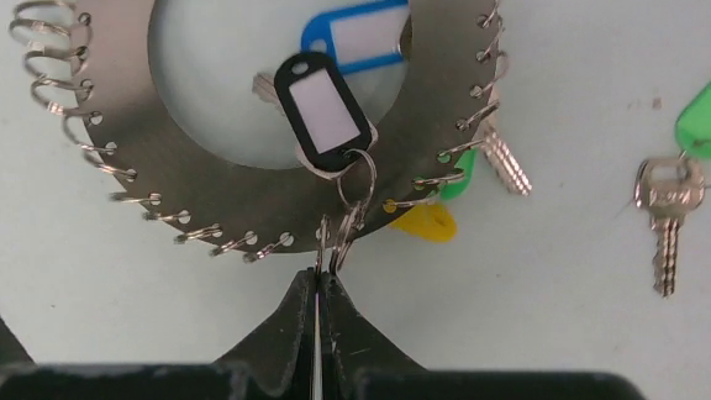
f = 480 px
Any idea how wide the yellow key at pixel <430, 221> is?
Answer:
1.2 centimetres
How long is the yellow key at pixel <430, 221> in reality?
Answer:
1.9 centimetres
